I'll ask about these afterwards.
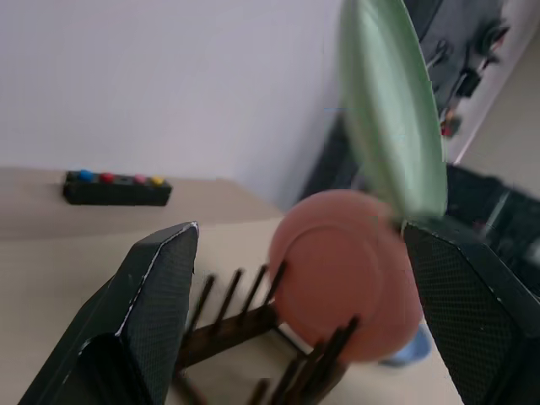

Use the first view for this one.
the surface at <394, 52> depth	24.9cm
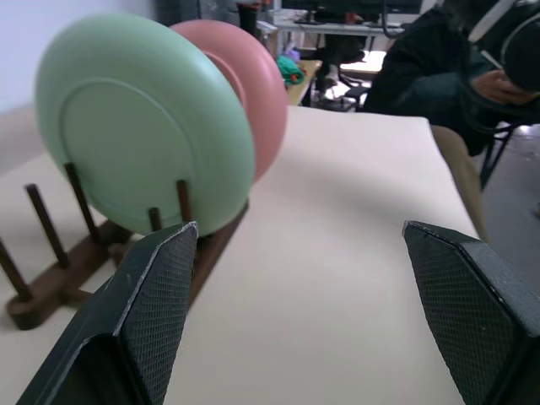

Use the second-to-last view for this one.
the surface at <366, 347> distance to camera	29.1cm
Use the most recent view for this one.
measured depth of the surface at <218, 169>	22.7cm
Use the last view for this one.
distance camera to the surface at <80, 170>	26.0cm
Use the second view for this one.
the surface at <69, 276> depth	27.2cm
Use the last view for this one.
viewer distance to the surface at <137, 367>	6.1cm
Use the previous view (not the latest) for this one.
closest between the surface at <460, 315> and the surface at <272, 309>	the surface at <460, 315>
